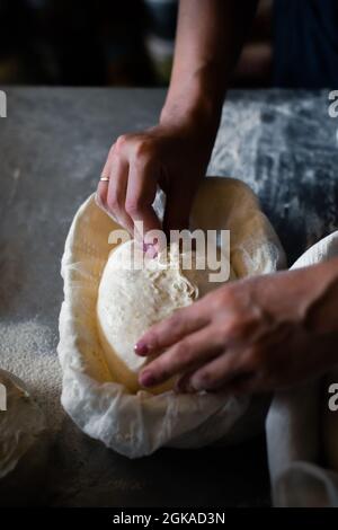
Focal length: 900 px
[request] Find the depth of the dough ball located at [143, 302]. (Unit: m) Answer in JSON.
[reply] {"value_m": 0.879}
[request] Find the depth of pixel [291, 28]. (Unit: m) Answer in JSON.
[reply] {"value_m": 1.278}
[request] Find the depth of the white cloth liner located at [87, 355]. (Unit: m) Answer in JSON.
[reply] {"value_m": 0.851}
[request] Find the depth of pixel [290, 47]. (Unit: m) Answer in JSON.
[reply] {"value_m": 1.301}
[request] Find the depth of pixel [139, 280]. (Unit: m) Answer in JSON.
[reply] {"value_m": 0.894}
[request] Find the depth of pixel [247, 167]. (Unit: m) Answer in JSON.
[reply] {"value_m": 1.170}
